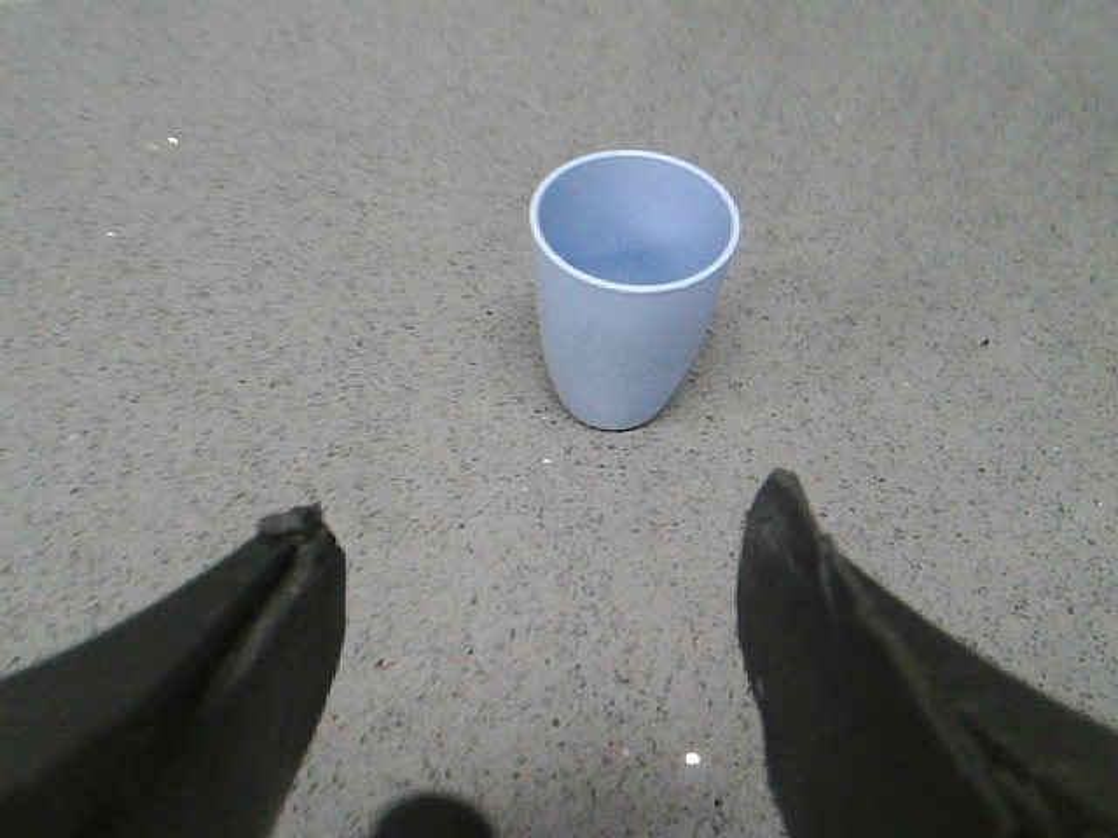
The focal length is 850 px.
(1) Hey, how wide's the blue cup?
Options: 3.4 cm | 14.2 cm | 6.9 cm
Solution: 6.9 cm
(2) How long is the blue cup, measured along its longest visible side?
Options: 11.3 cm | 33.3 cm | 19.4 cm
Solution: 11.3 cm
